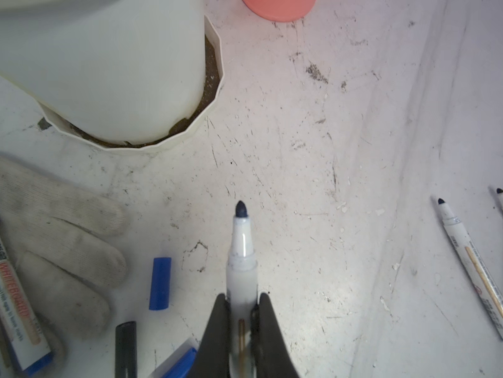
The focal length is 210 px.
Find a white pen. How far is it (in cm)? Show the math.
Position in the image: (242, 264)
Edges: (226, 289), (257, 289)
Size in pixels = 257 - 226 = 31 px
True size ~ 1.2 cm
Depth = focal length * true size / size in pixels = 210 * 1.2 / 31 = 8.1 cm
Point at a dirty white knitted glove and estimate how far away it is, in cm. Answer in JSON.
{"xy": [51, 217], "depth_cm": 16.6}
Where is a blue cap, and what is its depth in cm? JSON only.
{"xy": [160, 277], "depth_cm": 16.0}
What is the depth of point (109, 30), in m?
0.085
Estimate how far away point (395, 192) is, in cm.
20.9
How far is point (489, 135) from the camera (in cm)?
23.7
